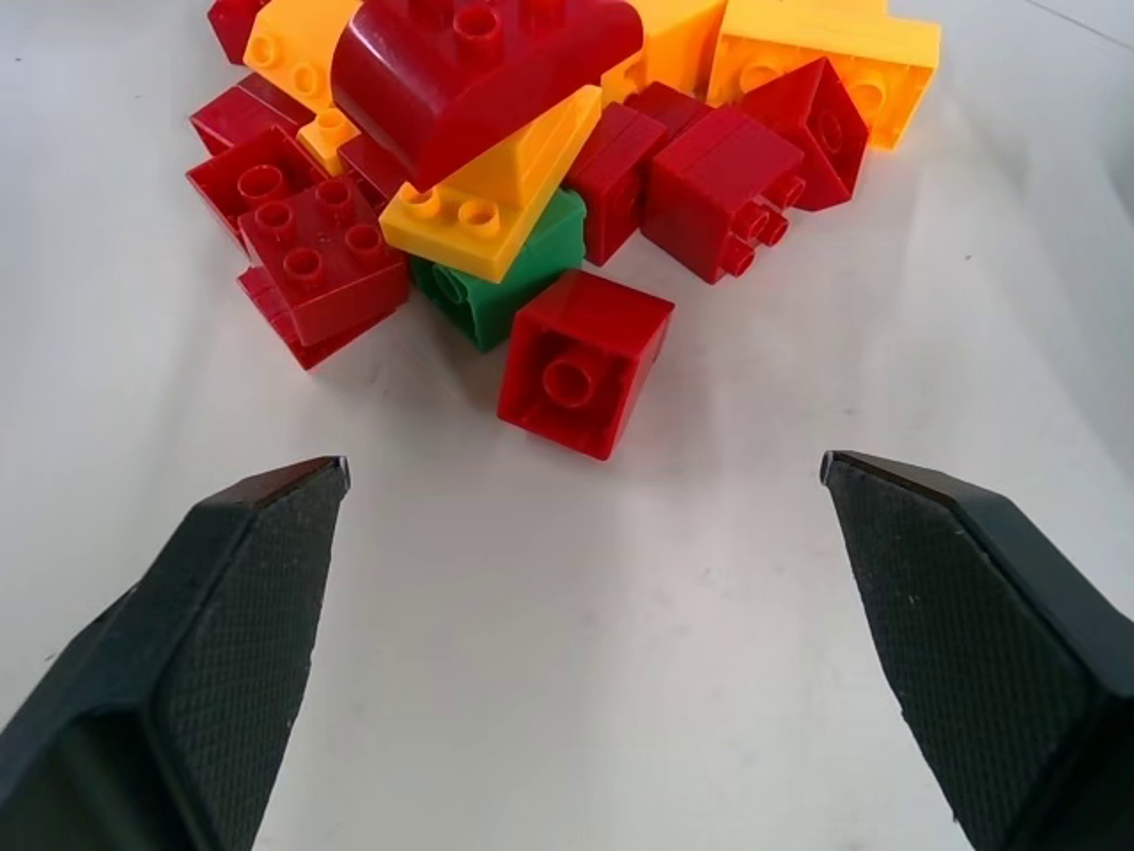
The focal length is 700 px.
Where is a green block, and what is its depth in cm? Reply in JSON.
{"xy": [482, 309], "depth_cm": 16.7}
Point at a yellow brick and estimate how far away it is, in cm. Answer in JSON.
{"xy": [466, 231], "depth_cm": 14.2}
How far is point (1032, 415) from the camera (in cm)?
17.4
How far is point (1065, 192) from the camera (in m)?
0.205
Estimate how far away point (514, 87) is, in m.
0.112
